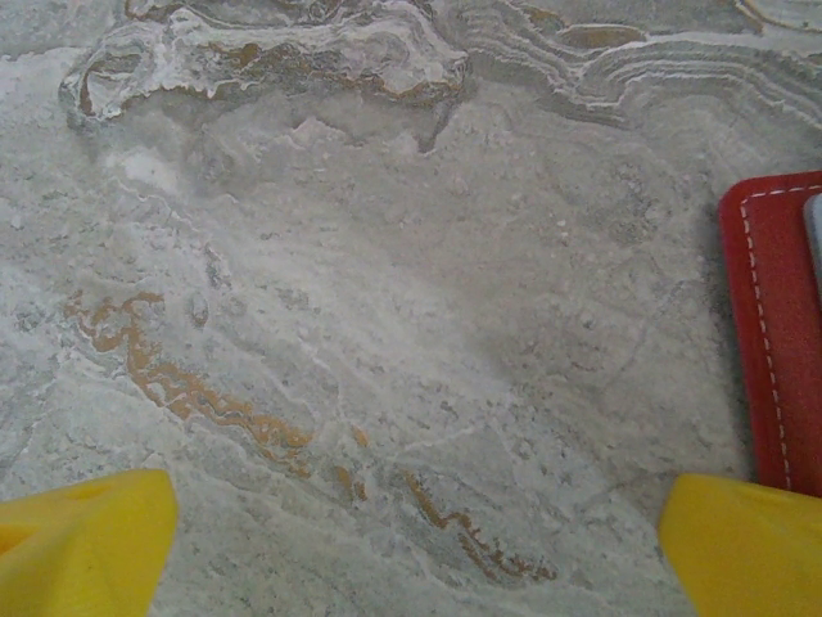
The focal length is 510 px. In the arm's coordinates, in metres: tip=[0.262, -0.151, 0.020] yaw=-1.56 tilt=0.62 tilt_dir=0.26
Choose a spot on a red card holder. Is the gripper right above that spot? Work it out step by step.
Red card holder: pixel (775, 298)
Spot straight below the gripper: (431, 490)
Error right in the image ≈ 0.062 m
Error up in the image ≈ 0.035 m
Image right, in the arm's axes = (cos(yaw), sin(yaw)) = (cos(-1.56), sin(-1.56)) = (0.011, -1.000)
Image up, in the arm's axes = (-sin(yaw), cos(yaw)) = (1.000, 0.011)
Move = error right × image right + error up × image up = 0.062 × (0.011, -1.000) + 0.035 × (1.000, 0.011) = (0.036, -0.062) m
Goal = tip + move = (0.262, -0.151) + (0.036, -0.062) = (0.298, -0.213) m
Distance to move = √(0.036² + (-0.062)²) = 0.072 m
Lined up (within 0.02 m)? 0.072 ≥ 0.02, so no
